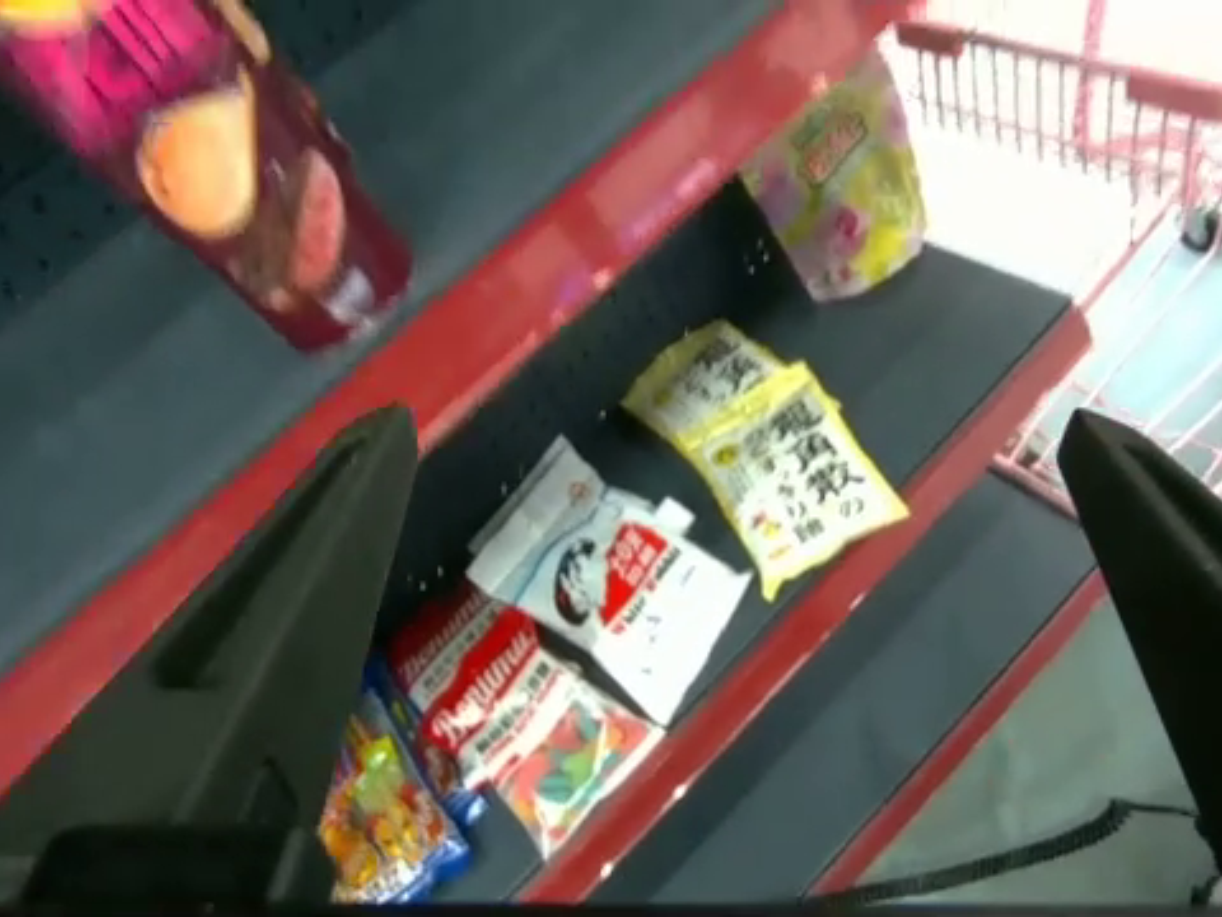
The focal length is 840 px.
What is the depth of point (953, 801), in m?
1.014
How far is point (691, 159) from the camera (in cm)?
37.5
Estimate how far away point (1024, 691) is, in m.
1.010
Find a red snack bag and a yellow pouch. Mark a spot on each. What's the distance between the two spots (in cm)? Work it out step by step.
Red snack bag: pixel (543, 739), depth ≈ 65.5 cm
Yellow pouch: pixel (803, 492), depth ≈ 69.4 cm
Gap across the image ≈ 28.2 cm
Depth gap = 69.4 − 65.5 = 3.9 cm
Total distance = √(gap across the image² + depth gap²) = √(28.2² + 3.9²) = 28.5 cm
